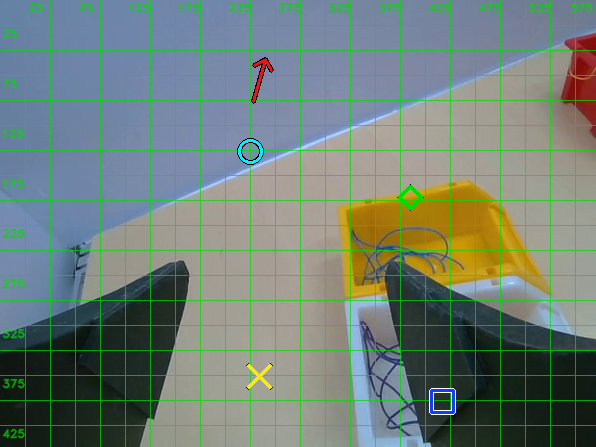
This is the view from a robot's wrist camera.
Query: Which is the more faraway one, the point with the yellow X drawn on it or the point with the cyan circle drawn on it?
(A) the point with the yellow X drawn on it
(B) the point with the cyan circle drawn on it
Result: B
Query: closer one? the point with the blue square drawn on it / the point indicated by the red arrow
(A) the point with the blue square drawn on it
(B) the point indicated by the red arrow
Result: A
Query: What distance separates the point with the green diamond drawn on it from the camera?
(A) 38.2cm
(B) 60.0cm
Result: A
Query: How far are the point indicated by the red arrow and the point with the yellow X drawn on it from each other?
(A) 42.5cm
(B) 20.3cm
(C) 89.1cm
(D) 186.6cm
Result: A
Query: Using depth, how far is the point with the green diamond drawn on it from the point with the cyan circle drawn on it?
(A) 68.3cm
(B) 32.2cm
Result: B
